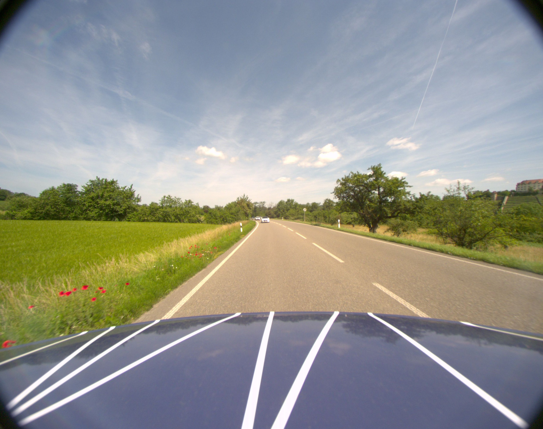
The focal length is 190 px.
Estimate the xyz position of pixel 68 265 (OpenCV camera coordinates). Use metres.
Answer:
(-9.23, 2.21, 8.63)

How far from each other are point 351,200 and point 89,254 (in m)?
25.6

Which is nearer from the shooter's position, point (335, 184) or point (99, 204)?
point (335, 184)

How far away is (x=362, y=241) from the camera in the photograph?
36.8ft

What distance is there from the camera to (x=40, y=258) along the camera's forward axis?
9.82 metres

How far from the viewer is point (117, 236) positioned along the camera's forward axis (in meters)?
17.3

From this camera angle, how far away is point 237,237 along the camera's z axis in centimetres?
1350

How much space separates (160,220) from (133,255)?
36.6 m

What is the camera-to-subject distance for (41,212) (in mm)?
33752

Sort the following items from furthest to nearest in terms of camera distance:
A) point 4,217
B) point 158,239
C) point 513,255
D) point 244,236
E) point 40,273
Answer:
point 4,217
point 513,255
point 158,239
point 244,236
point 40,273

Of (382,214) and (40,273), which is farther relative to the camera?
(382,214)

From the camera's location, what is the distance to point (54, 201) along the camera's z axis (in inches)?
1351

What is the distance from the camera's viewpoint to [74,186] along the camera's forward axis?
120 ft

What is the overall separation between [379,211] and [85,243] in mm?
26036

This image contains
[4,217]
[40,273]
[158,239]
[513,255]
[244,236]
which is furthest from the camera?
[4,217]

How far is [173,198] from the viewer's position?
145 ft

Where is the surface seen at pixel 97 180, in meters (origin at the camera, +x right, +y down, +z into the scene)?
(-35.04, -7.13, 38.12)

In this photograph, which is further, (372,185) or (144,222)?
(144,222)

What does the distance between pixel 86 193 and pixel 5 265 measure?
40146 millimetres

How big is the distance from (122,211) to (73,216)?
7448 millimetres

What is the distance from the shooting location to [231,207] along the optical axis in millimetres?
53801

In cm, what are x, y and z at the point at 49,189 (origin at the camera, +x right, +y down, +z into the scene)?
(-4201, -506, 3584)

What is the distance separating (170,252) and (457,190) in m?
18.9
